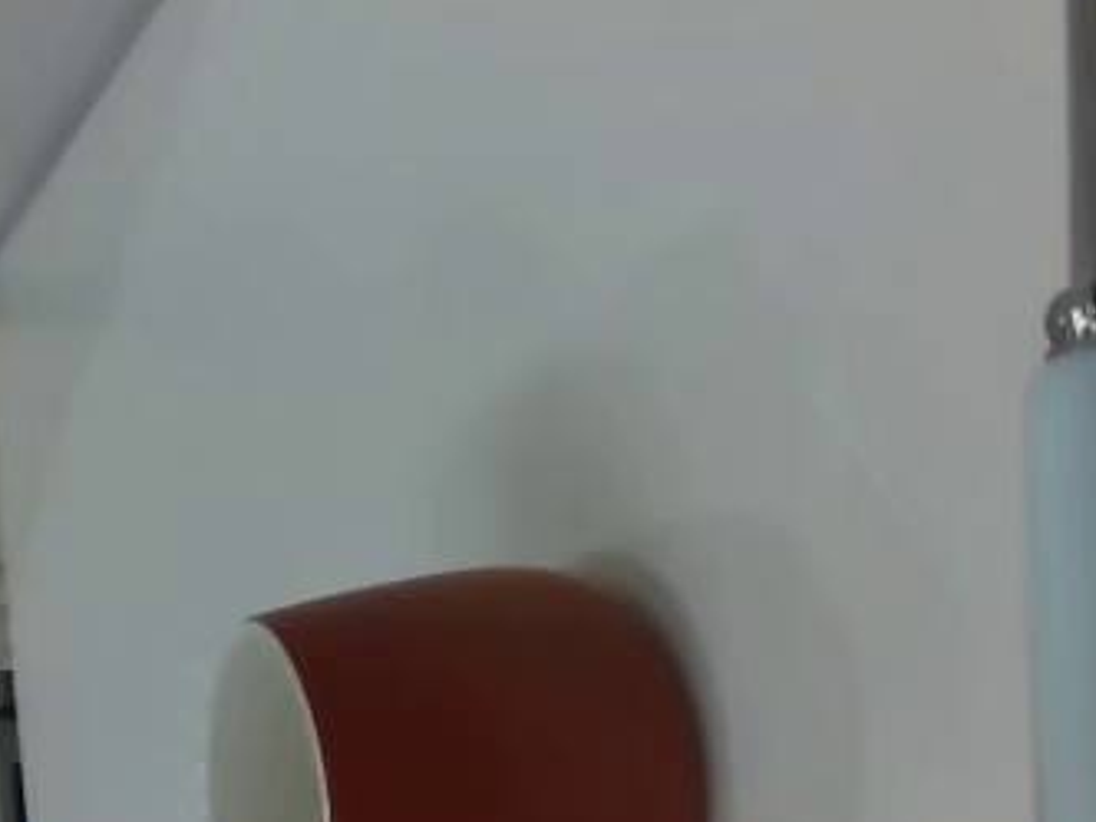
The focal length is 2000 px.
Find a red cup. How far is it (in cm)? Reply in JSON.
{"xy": [460, 757], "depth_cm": 38.7}
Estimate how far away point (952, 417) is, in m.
0.342
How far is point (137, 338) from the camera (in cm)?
75.2
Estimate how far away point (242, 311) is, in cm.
64.8
